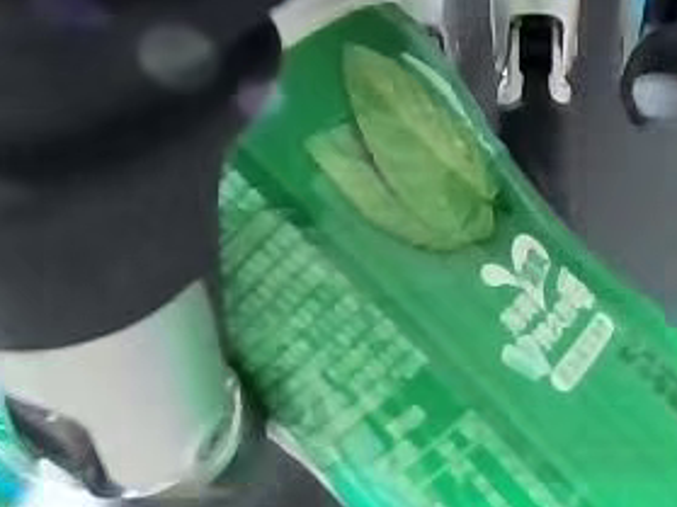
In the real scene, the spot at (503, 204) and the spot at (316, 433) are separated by 4 cm, point to point.
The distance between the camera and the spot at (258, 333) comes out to 11 cm.
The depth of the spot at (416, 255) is 10 cm.
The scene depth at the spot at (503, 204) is 10 cm.
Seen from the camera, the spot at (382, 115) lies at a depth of 10 cm.
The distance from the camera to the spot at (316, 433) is 11 cm.
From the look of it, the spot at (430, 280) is 10 cm from the camera.
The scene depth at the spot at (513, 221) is 10 cm.
